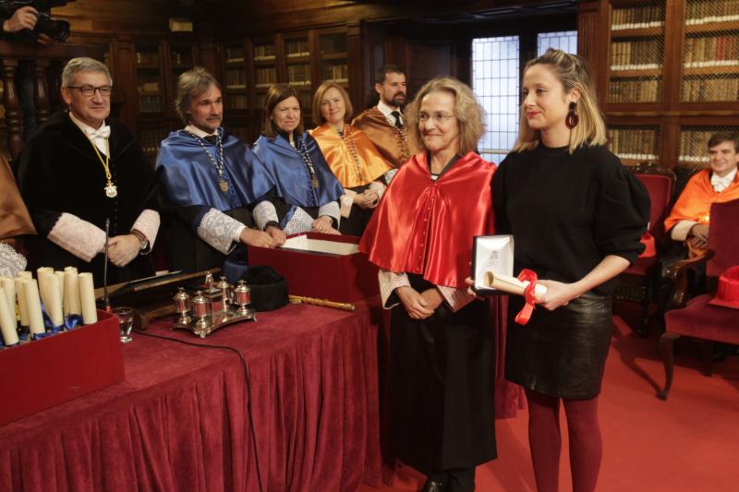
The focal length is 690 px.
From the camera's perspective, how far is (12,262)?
8.09 feet

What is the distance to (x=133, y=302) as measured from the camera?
7.70ft

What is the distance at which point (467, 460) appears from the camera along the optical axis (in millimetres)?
2445

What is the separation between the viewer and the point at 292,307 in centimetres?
259

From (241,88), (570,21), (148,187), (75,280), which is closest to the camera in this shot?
(75,280)

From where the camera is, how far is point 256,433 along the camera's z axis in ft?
7.22

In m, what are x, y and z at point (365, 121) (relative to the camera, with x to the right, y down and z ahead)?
(-0.03, -0.94, 5.22)

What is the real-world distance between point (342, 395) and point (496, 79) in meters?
6.13

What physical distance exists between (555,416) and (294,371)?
0.89 meters

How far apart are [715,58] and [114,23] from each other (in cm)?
659

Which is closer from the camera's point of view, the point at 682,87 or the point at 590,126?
the point at 590,126

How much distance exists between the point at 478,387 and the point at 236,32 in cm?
754

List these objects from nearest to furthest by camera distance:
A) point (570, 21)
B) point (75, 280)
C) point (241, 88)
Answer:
point (75, 280) < point (570, 21) < point (241, 88)

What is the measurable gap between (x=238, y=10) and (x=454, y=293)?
7422 millimetres

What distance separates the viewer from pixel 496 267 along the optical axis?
205cm

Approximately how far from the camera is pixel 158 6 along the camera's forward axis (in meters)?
8.73

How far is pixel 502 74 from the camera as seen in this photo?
7.84 m

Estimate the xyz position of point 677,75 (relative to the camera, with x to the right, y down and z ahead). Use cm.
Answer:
(248, -138, 559)

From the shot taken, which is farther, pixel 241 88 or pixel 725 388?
pixel 241 88

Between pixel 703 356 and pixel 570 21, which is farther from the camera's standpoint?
pixel 570 21

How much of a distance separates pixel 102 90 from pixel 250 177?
0.79m

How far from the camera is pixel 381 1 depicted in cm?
715

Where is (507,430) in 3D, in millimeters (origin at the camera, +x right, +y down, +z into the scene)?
(666, 891, 3346)
